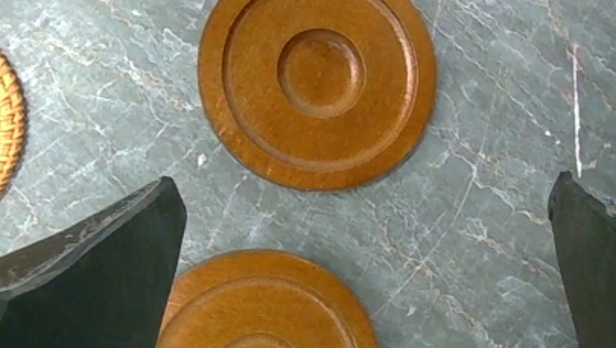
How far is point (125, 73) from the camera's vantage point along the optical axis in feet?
0.963

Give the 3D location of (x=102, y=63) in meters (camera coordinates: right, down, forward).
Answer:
(-0.088, -0.049, 0.292)

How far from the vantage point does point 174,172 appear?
29.6 cm

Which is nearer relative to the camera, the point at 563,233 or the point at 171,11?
the point at 563,233

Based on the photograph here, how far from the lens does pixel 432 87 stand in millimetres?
303

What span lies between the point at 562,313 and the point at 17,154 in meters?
0.260

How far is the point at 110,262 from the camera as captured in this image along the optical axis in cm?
11.3

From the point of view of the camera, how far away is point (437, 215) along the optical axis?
1.025 ft

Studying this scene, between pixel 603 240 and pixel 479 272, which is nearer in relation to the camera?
pixel 603 240

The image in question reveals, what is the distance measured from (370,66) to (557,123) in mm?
104

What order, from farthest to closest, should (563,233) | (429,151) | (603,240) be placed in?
(429,151) → (563,233) → (603,240)

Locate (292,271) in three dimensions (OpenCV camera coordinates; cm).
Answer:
(-0.6, 4.2, 29.2)

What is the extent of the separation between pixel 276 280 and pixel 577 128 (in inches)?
6.68

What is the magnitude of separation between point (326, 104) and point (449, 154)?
66 millimetres

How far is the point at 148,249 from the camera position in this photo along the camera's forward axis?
5.14 inches

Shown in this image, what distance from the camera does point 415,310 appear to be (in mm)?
310

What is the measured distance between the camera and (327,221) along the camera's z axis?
305 millimetres

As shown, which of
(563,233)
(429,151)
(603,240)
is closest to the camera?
(603,240)

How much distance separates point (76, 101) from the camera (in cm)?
29.0

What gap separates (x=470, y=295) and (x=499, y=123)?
0.085 m

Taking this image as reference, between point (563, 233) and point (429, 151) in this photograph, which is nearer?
point (563, 233)

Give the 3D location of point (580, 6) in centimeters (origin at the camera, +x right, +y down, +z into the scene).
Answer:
(14.4, -8.8, 32.8)

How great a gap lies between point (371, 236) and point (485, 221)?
0.058 meters
